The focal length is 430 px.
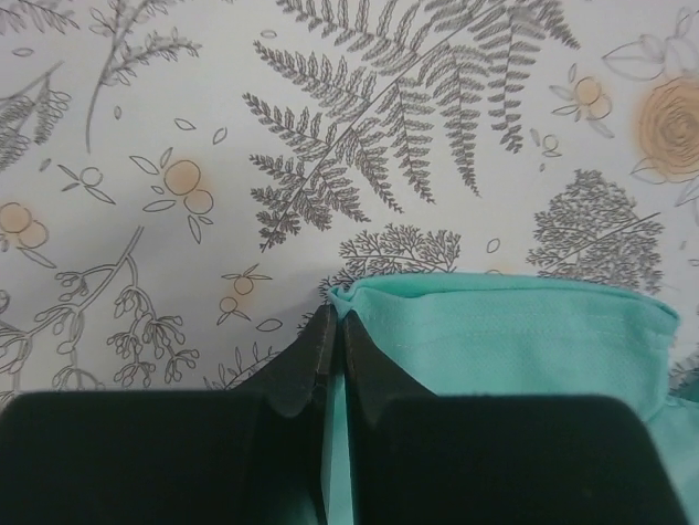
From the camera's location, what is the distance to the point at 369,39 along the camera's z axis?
0.503ft

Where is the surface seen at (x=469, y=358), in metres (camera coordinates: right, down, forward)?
(0.047, 0.038, 0.170)

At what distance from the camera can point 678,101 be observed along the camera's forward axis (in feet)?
0.568

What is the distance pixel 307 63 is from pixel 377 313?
0.304ft

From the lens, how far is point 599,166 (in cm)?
17.1

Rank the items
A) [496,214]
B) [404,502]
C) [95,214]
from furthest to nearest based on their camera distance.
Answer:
[496,214], [95,214], [404,502]

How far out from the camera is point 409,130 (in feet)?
0.522

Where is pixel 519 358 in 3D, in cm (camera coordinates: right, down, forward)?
(6.8, 3.8, 17.3)

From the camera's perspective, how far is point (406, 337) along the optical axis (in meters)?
0.164

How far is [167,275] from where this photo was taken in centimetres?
15.2

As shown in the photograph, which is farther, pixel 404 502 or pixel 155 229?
pixel 155 229

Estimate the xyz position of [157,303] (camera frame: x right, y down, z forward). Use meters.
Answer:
(-0.069, 0.015, 0.153)

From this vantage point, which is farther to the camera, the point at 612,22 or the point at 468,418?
the point at 612,22

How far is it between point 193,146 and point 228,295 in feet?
0.176

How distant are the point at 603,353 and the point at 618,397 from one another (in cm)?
2.1

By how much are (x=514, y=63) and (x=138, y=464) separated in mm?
176

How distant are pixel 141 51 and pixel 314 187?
0.240 ft

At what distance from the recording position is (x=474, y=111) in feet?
0.531

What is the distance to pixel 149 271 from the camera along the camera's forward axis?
15.1cm

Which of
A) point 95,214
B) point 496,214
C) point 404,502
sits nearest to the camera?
point 404,502

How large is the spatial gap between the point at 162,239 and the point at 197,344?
40mm

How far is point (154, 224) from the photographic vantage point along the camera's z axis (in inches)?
5.90
